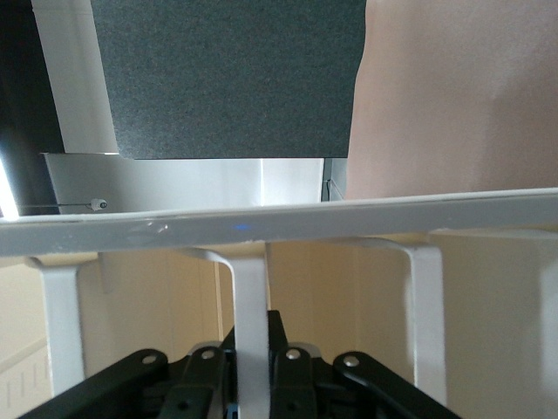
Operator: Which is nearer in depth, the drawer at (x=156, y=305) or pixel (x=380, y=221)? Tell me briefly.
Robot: Of the drawer at (x=156, y=305) and pixel (x=380, y=221), the camera is closer to pixel (x=380, y=221).
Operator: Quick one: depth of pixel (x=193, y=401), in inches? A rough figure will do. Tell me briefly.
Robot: Pixel (x=193, y=401) sits 3 in from the camera.
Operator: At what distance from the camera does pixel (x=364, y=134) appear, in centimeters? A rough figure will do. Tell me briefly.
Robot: Measured from the camera, pixel (x=364, y=134) is 49 cm away.
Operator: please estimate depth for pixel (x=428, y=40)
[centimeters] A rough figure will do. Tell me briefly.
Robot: The depth of pixel (x=428, y=40) is 30 cm.
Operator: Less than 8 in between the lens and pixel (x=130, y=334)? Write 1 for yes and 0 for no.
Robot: 1
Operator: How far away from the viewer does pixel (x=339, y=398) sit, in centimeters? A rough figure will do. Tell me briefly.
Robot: Pixel (x=339, y=398) is at a depth of 11 cm.
